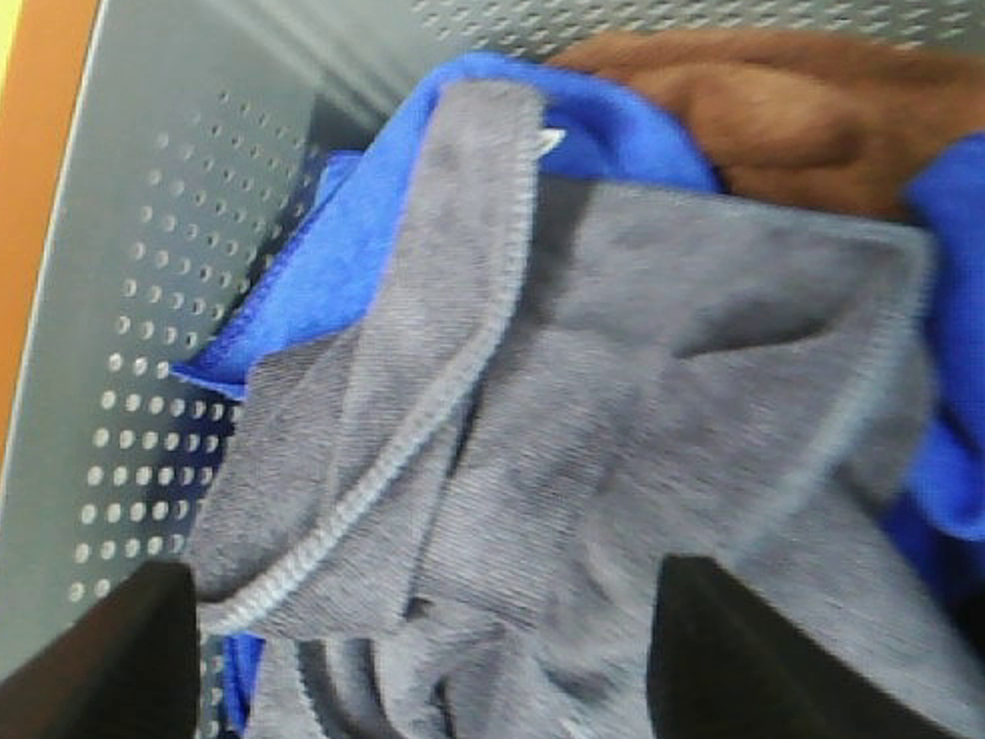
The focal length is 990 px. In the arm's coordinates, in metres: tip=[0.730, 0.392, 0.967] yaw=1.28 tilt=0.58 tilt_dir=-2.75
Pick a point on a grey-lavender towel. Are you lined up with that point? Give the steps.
Grey-lavender towel: pixel (585, 495)
Where the gripper would land: (588, 552)
Gap right in the picture ≈ -0.004 m
Gap up in the picture ≈ 0.011 m
Picture right, in the arm's axes = (cos(yaw), sin(yaw)) = (cos(1.28), sin(1.28)) = (0.287, 0.958)
Picture up, in the arm's axes = (-sin(yaw), cos(yaw)) = (-0.958, 0.287)
Move = gap right × picture right + gap up × picture up = -0.004 × (0.287, 0.958) + 0.011 × (-0.958, 0.287) = (-0.012, -0.001) m
New position = tip + move = (0.730, 0.392) + (-0.012, -0.001) = (0.718, 0.391) m
Distance to move = √((-0.012)² + (-0.001)²) = 0.012 m
Lined up (within 0.02 m)? 0.012 < 0.02, so yes
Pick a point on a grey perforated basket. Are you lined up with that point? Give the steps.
Grey perforated basket: pixel (167, 333)
Where the gripper would land: (588, 552)
Gap right in the picture ≈ -0.124 m
Gap up in the picture ≈ 0.053 m
Picture right, in the arm's axes = (cos(yaw), sin(yaw)) = (cos(1.28), sin(1.28)) = (0.287, 0.958)
Picture up, in the arm's axes = (-sin(yaw), cos(yaw)) = (-0.958, 0.287)
Move = gap right × picture right + gap up × picture up = -0.124 × (0.287, 0.958) + 0.053 × (-0.958, 0.287) = (-0.086, -0.104) m
New position = tip + move = (0.730, 0.392) + (-0.086, -0.104) = (0.644, 0.288) m
Distance to move = √((-0.086)² + (-0.104)²) = 0.135 m
Lined up (within 0.02 m)? 0.135 ≥ 0.02, so no
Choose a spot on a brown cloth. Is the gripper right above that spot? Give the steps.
Brown cloth: pixel (787, 107)
Where the gripper would land: (588, 552)
Gap right in the picture ≈ 0.039 m
Gap up in the picture ≈ 0.123 m
Picture right, in the arm's axes = (cos(yaw), sin(yaw)) = (cos(1.28), sin(1.28)) = (0.287, 0.958)
Picture up, in the arm's axes = (-sin(yaw), cos(yaw)) = (-0.958, 0.287)
Move = gap right × picture right + gap up × picture up = 0.039 × (0.287, 0.958) + 0.123 × (-0.958, 0.287) = (-0.107, 0.073) m
New position = tip + move = (0.730, 0.392) + (-0.107, 0.073) = (0.623, 0.465) m
Distance to move = √((-0.107)² + 0.073²) = 0.130 m
Lined up (within 0.02 m)? 0.130 ≥ 0.02, so no
